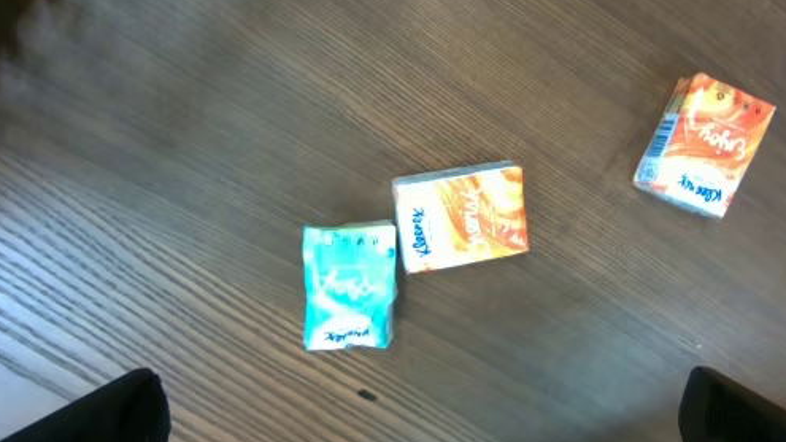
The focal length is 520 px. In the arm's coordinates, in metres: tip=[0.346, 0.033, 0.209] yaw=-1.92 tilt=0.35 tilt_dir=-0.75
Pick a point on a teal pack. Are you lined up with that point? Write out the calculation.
Teal pack: pixel (351, 250)
Where the gripper would land: (375, 229)
Offset right in the image ≈ -0.013 m
Offset up in the image ≈ -0.010 m
Image right, in the arm's axes = (cos(yaw), sin(yaw)) = (cos(-1.92), sin(-1.92)) = (-0.342, -0.940)
Image up, in the arm's axes = (-sin(yaw), cos(yaw)) = (0.940, -0.342)
Move = offset right * image right + offset up * image up = -0.013 * (-0.342, -0.940) + (-0.010) * (0.940, -0.342) = (-0.005, 0.016) m
Target = tip + move = (0.346, 0.033) + (-0.005, 0.016) = (0.341, 0.049) m
Length of the move = sqrt((-0.005)^2 + 0.016^2) = 0.017 m
Lined up (within 0.02 m)? 0.017 < 0.02, so yes
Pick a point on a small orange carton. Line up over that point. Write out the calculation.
Small orange carton: pixel (707, 135)
Where the gripper would land: (375, 229)
Offset right in the image ≈ 0.192 m
Offset up in the image ≈ 0.053 m
Image right, in the arm's axes = (cos(yaw), sin(yaw)) = (cos(-1.92), sin(-1.92)) = (-0.342, -0.940)
Image up, in the arm's axes = (-sin(yaw), cos(yaw)) = (0.940, -0.342)
Move = offset right * image right + offset up * image up = 0.192 * (-0.342, -0.940) + 0.053 * (0.940, -0.342) = (-0.016, -0.199) m
Target = tip + move = (0.346, 0.033) + (-0.016, -0.199) = (0.330, -0.166) m
Length of the move = sqrt((-0.016)^2 + (-0.199)^2) = 0.200 m
Already lined up (within 0.02 m)? 0.200 >= 0.02, so no
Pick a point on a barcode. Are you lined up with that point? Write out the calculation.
Barcode: pixel (662, 135)
Where the gripper would land: (375, 229)
Offset right in the image ≈ 0.173 m
Offset up in the image ≈ 0.053 m
Image right, in the arm's axes = (cos(yaw), sin(yaw)) = (cos(-1.92), sin(-1.92)) = (-0.342, -0.940)
Image up, in the arm's axes = (-sin(yaw), cos(yaw)) = (0.940, -0.342)
Move = offset right * image right + offset up * image up = 0.173 * (-0.342, -0.940) + 0.053 * (0.940, -0.342) = (-0.009, -0.181) m
Target = tip + move = (0.346, 0.033) + (-0.009, -0.181) = (0.337, -0.148) m
Length of the move = sqrt((-0.009)^2 + (-0.181)^2) = 0.181 m
Lined up (within 0.02 m)? 0.181 >= 0.02, so no
